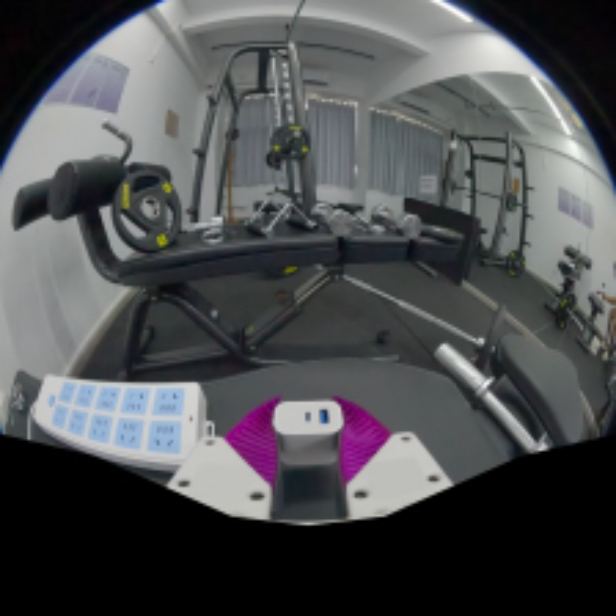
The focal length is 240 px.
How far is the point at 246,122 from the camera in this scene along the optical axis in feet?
10.191

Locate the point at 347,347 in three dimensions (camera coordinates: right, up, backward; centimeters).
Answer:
(17.9, -18.5, -107.4)

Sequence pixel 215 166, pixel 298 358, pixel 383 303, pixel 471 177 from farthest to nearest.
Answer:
pixel 471 177 → pixel 215 166 → pixel 383 303 → pixel 298 358

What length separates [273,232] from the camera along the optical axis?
0.635m

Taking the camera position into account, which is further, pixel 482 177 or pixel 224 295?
pixel 482 177

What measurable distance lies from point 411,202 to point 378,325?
2025 millimetres

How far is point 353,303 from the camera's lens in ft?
5.209

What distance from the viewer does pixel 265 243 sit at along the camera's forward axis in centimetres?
58.3

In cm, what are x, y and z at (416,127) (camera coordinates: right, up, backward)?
(229.3, 379.8, -359.7)

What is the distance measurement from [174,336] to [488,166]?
5534 millimetres

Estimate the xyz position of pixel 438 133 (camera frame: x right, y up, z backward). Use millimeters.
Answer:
(2944, 3929, -3693)

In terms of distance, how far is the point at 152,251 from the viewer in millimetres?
543

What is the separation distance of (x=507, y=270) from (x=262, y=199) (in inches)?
167.32

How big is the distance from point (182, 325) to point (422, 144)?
5.430 meters

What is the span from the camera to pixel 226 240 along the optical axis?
0.584 m

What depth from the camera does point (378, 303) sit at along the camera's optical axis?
5.250 ft

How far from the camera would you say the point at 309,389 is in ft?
0.881

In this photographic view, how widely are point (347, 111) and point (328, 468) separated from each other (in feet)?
16.323

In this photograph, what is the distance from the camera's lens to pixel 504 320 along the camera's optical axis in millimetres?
1484

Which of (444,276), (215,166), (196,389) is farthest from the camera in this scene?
(215,166)

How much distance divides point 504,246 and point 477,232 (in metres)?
2.357

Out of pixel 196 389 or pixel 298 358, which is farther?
pixel 298 358

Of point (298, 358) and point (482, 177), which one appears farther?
point (482, 177)
